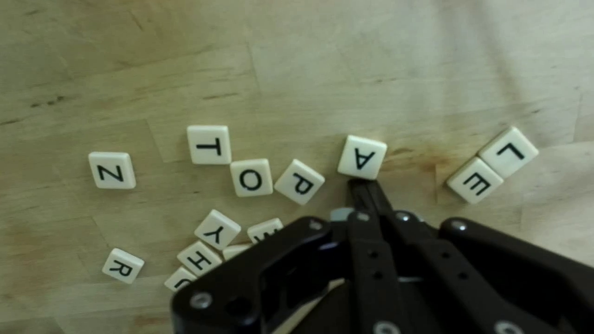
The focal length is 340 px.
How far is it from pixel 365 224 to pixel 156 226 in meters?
0.121

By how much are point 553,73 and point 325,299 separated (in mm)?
134

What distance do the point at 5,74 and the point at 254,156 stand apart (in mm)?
115

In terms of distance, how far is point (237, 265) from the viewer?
0.098 meters

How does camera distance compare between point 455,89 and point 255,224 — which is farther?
point 255,224

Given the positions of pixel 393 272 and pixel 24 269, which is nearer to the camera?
pixel 393 272

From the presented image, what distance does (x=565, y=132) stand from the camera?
0.503 feet

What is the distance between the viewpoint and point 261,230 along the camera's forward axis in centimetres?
18.0

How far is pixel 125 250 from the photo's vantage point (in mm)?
195

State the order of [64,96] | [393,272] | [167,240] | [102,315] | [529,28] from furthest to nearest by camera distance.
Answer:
[102,315], [167,240], [64,96], [529,28], [393,272]

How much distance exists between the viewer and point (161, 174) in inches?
6.75

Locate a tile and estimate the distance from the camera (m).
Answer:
(362,157), 0.160 m

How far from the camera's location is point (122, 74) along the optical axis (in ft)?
0.490

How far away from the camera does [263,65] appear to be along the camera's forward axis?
145 millimetres

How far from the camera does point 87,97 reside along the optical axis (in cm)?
15.5

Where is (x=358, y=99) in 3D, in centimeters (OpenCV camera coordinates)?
(2.6, -3.1, 15.0)

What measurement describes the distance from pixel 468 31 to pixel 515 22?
0.058 ft

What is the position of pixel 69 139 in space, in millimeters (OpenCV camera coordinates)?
(-111, -14, 165)
